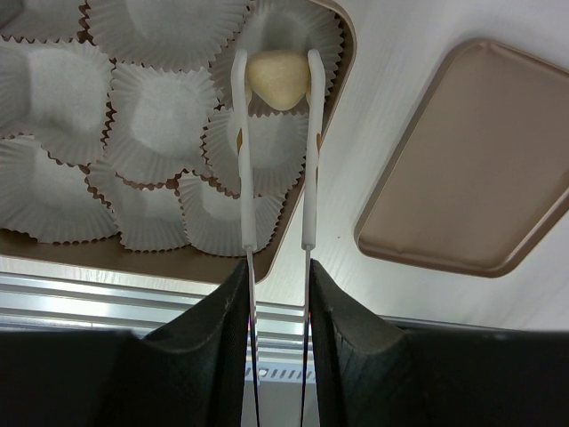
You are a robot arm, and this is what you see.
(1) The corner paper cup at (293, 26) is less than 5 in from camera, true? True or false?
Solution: False
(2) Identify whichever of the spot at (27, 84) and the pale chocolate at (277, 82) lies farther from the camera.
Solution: The spot at (27, 84)
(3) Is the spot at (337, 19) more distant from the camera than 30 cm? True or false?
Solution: False
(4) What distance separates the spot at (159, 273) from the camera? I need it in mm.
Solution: 235 mm
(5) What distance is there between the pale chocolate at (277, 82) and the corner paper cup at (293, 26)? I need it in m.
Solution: 0.050 m
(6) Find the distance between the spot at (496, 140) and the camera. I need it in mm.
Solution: 276 mm
